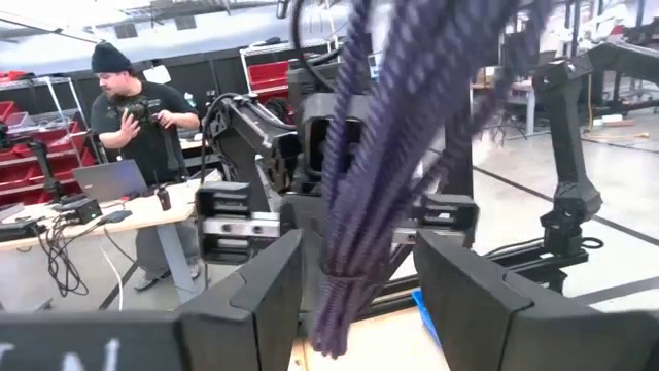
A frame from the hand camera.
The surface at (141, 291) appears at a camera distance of 238.5 cm.
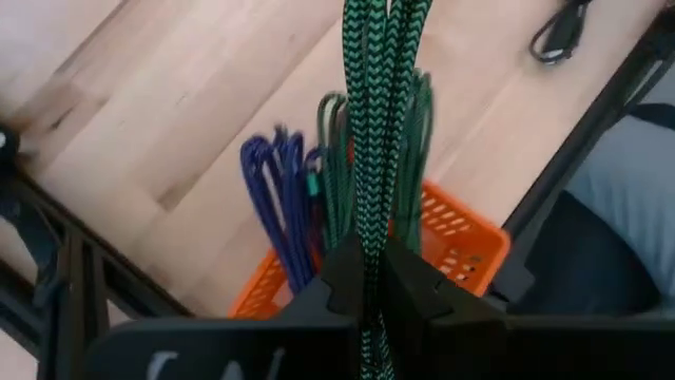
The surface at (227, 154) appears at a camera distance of 26.2 cm.
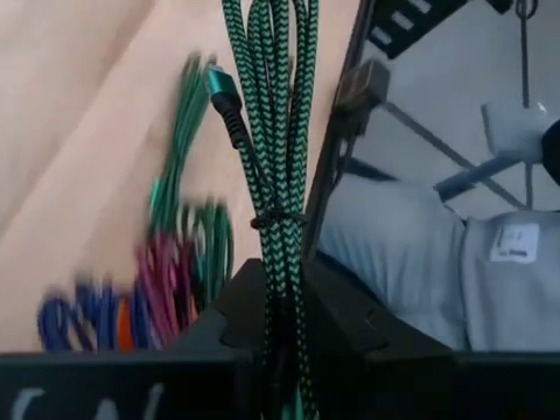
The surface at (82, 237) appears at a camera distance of 24.8 cm.
